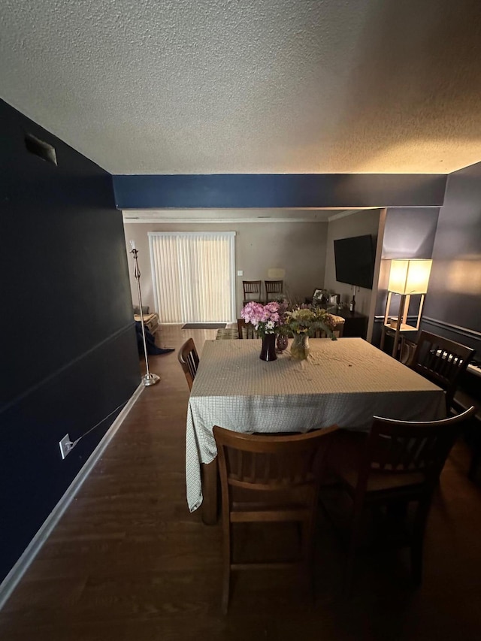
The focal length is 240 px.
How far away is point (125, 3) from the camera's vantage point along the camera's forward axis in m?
0.74

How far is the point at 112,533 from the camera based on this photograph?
1398 mm

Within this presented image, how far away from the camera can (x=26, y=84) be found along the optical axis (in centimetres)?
109

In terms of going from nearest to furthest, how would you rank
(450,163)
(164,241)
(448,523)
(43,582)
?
1. (43,582)
2. (448,523)
3. (450,163)
4. (164,241)

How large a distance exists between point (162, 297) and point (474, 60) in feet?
18.4

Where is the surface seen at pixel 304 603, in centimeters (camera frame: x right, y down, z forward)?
(29, 131, 111)

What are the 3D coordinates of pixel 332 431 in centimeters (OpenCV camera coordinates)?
(33, 39, 85)

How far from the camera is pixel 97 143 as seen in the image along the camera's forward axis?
1.72 meters

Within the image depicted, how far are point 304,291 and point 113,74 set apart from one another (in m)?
5.36

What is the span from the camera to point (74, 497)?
1621 millimetres

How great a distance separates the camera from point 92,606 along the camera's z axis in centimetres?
110

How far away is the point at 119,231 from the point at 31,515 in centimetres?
228

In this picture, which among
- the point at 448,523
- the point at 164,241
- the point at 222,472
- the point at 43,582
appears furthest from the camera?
the point at 164,241

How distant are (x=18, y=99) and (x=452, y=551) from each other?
10.7 ft

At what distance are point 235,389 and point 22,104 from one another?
1878mm

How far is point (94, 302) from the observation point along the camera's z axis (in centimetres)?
197

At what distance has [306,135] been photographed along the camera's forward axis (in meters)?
1.64

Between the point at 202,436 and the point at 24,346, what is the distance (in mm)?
1072

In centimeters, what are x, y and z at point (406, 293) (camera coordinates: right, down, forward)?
(170, -28, 245)

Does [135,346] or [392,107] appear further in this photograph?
[135,346]

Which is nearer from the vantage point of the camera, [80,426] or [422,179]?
[80,426]

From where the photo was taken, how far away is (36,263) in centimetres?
139

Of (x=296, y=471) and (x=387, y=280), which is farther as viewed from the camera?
(x=387, y=280)
